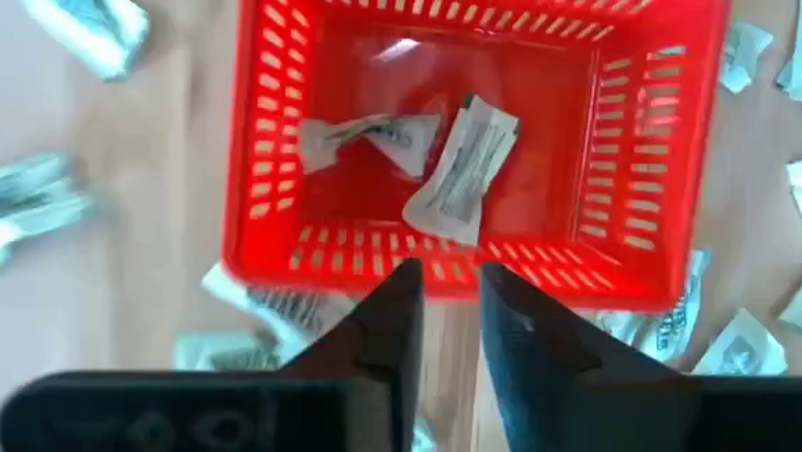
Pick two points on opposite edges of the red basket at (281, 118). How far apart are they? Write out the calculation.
Actual span ≈ 15.1 cm
Edges: (232, 108), (705, 137)
Span in the image = sqrt((705 - 232)^2 + (137 - 108)^2) = 474 px
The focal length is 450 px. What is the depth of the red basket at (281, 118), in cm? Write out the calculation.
Depth = focal length * actual span / span in the image = 450 * 15.1 / 474 = 14.3 cm
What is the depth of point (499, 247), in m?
0.186
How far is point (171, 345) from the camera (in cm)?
19.0
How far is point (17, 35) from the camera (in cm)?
17.1
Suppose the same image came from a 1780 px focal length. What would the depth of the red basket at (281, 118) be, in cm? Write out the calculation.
Depth = focal length * actual span / span in the image = 1780 * 15.1 / 474 = 56.7 cm
